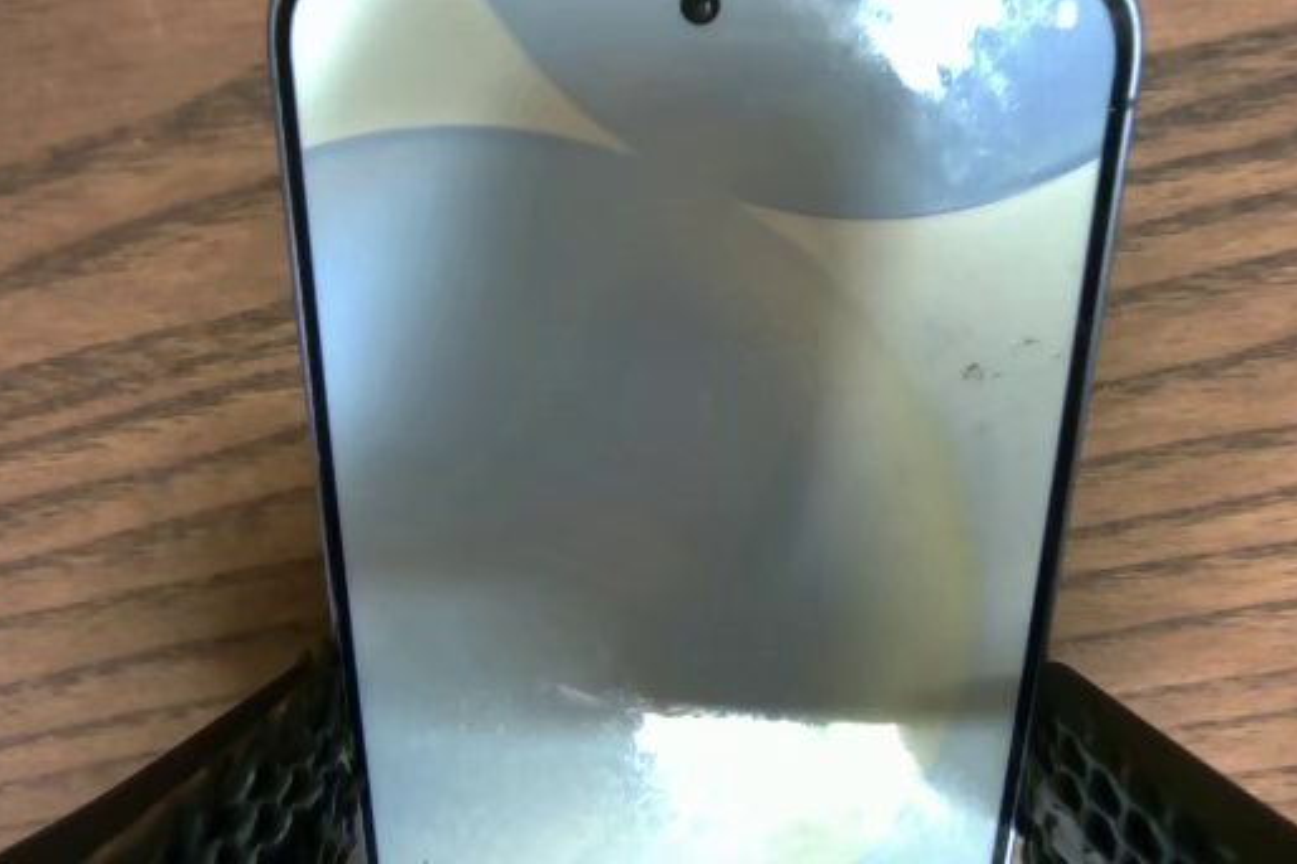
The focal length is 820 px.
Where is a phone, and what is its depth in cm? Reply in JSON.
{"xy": [706, 192], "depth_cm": 7.3}
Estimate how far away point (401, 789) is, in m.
0.091
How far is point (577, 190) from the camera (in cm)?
7.3
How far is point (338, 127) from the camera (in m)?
0.071
